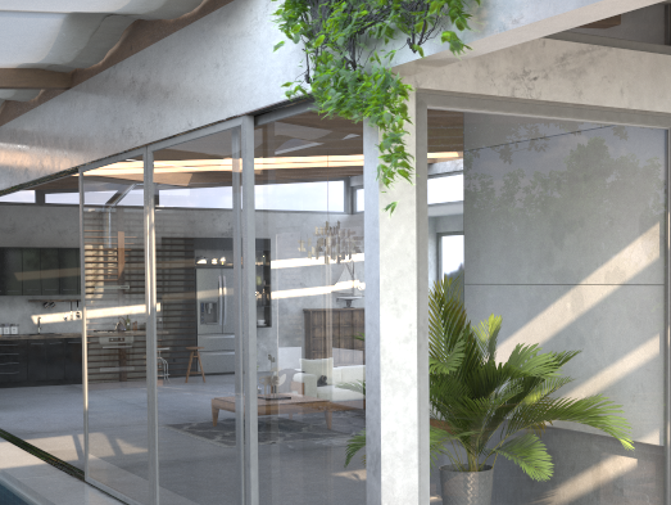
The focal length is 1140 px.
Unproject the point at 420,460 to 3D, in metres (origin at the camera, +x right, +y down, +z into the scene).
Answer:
(0.41, 1.02, 5.54)

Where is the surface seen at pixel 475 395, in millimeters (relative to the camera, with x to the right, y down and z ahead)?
(713, 726, 5743)

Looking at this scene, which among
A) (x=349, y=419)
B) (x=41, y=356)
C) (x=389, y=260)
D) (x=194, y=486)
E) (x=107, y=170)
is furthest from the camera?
(x=41, y=356)

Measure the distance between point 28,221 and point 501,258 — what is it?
15228mm

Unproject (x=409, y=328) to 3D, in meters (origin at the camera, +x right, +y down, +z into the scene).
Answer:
(0.36, 0.37, 5.51)

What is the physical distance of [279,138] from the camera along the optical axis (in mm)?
6687

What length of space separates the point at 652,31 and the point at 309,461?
308 centimetres

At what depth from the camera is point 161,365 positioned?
27.2 feet

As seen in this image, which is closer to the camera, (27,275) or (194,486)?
(194,486)

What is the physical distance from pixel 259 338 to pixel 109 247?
2839 mm

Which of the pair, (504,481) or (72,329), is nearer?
(504,481)

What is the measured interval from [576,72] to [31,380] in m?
14.9

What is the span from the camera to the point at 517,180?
19.3 ft

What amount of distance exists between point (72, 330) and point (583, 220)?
15.3 m

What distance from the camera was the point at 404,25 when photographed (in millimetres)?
5039

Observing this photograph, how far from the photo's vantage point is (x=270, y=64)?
21.5ft

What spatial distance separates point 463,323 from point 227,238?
1994 mm

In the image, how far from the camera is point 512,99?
5.84 metres

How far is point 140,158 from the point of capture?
867 centimetres

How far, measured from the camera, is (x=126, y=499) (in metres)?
9.02

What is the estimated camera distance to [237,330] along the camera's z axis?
7018 millimetres

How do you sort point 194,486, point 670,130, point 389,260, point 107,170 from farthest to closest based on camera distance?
point 107,170 → point 194,486 → point 670,130 → point 389,260

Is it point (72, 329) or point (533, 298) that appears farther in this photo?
point (72, 329)
